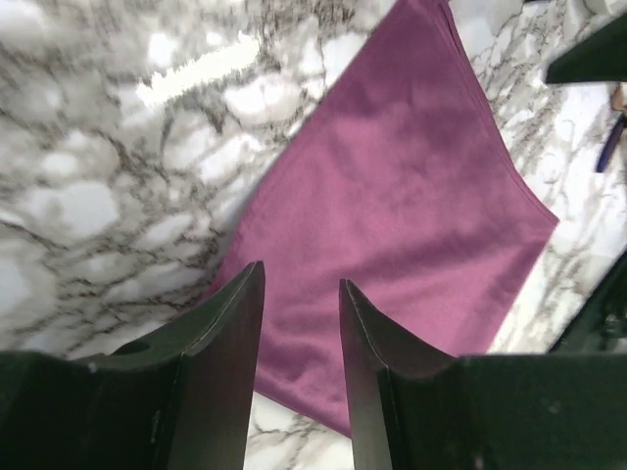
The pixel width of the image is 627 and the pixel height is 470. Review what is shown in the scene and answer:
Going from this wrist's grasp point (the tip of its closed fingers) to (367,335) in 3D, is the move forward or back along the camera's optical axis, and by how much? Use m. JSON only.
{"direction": "back", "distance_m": 0.060}

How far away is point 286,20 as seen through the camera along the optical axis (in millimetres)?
178

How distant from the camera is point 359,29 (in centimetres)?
20.3

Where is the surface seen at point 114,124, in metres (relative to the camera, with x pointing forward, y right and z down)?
(0.146, -0.078, -0.044)

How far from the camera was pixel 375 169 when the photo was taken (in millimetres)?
226

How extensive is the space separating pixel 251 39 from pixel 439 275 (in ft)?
0.64

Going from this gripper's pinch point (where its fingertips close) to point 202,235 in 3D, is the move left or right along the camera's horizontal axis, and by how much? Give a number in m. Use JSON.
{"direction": "left", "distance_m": 0.045}

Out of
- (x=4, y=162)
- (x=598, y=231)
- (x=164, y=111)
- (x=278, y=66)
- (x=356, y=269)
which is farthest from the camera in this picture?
(x=598, y=231)

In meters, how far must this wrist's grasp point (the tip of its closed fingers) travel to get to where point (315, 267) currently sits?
0.06

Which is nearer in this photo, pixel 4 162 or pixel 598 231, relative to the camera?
pixel 4 162

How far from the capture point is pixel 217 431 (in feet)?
0.26

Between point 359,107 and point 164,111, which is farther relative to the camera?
point 359,107

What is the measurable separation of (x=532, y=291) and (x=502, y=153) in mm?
160

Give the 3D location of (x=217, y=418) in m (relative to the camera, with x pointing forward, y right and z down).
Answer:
(0.079, -0.020, 0.037)

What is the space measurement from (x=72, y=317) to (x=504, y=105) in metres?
0.31

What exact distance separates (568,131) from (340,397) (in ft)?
1.07

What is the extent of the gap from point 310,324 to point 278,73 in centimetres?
13.0

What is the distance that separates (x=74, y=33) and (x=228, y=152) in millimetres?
69

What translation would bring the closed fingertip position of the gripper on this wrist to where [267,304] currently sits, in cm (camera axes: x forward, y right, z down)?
(4.5, -1.8, 1.4)

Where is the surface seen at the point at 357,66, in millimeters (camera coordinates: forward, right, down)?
(206, 22, -93)

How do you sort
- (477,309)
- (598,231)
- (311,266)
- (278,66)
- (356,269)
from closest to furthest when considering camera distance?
1. (278,66)
2. (311,266)
3. (356,269)
4. (477,309)
5. (598,231)

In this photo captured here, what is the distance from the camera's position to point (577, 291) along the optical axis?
447 mm

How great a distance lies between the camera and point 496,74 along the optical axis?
280 mm

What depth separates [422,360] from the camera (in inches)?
2.82

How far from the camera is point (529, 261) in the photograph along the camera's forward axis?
0.33 metres

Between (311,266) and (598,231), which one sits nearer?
(311,266)

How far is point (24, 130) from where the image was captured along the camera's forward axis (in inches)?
5.15
